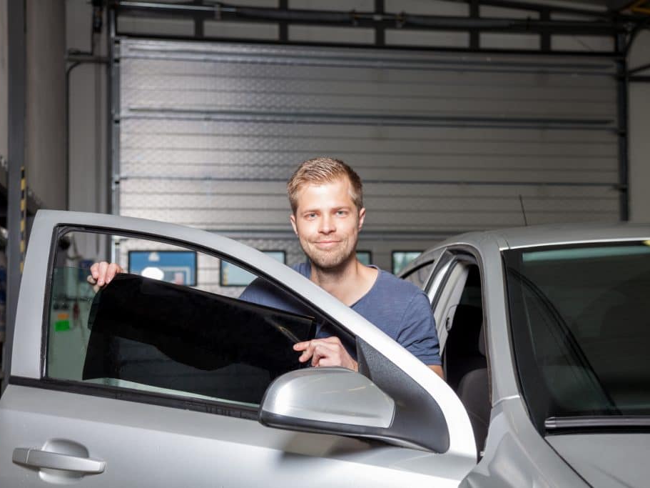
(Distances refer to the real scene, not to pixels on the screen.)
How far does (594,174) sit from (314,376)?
34.2 feet

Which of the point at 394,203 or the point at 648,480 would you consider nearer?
the point at 648,480

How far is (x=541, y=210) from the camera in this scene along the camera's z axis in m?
10.8

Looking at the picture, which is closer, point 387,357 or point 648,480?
point 648,480

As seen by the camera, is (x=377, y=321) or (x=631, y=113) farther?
(x=631, y=113)

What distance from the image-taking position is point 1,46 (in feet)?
16.0

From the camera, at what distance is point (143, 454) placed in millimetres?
1625

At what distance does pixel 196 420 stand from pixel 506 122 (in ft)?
32.2

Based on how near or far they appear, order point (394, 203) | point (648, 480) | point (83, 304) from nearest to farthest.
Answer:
point (648, 480) → point (83, 304) → point (394, 203)

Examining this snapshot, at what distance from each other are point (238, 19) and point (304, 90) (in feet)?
4.23

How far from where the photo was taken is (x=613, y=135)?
11096 mm

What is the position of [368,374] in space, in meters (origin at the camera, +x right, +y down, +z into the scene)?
(0.09, 0.27, 1.58)

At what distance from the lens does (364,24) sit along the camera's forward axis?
417 inches

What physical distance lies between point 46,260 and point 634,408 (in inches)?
54.2

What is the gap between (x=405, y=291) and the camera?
2.10m

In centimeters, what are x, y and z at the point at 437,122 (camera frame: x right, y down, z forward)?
(157, -169, 1063)

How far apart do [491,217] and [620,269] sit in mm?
8742

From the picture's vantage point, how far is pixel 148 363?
174cm

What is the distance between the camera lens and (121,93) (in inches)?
393

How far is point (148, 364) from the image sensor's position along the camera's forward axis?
174 cm

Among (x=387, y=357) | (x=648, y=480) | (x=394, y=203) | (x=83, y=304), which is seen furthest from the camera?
(x=394, y=203)

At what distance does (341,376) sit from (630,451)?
0.57 metres

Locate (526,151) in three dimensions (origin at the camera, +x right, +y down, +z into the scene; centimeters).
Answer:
(286, -131, 1081)
